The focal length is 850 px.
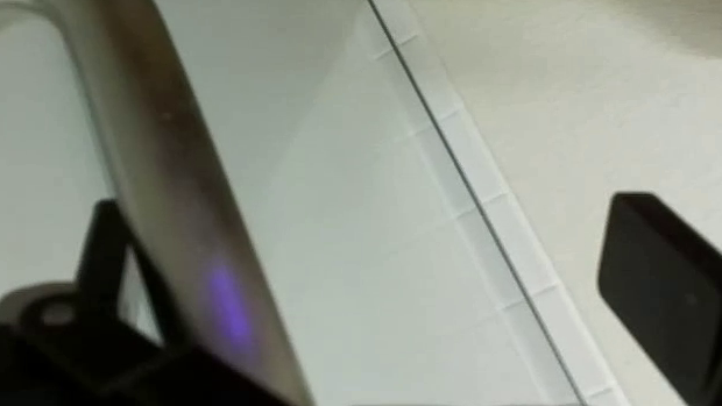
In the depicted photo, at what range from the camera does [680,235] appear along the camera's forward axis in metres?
0.149

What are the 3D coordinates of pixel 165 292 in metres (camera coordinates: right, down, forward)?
(-0.032, 0.015, 0.137)

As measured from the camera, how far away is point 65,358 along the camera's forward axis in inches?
4.01

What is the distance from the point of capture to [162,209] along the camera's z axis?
140mm

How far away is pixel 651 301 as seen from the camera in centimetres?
15.4

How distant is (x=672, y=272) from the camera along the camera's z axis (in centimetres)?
14.7

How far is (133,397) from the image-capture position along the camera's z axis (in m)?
0.090

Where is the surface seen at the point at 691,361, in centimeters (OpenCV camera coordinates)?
(5.0, 2.4, 14.4)

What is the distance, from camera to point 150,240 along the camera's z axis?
139 mm

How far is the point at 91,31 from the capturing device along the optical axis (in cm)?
15.5

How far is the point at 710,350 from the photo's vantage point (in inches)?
5.53
